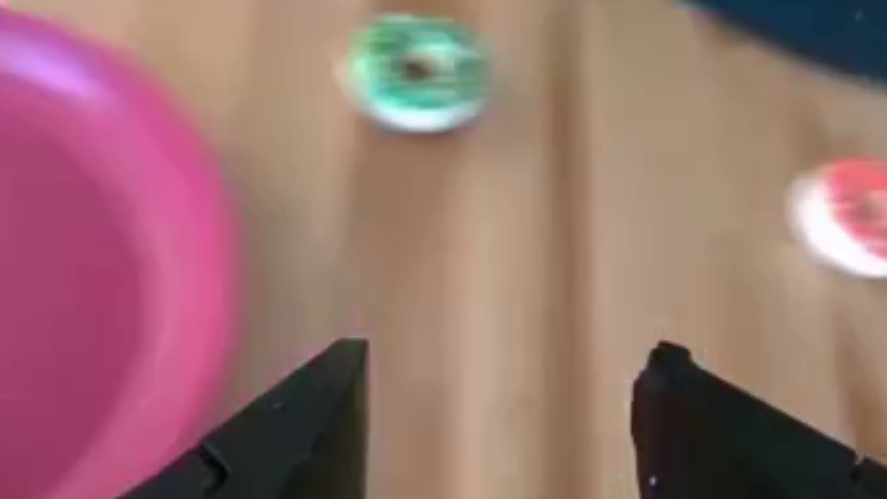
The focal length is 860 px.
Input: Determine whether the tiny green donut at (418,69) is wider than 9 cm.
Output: no
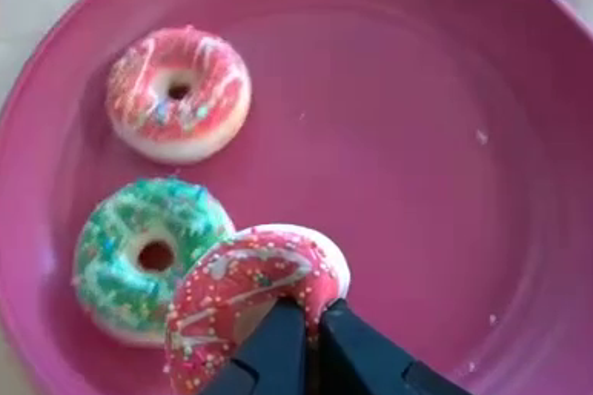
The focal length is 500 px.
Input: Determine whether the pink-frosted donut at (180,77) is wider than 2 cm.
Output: yes
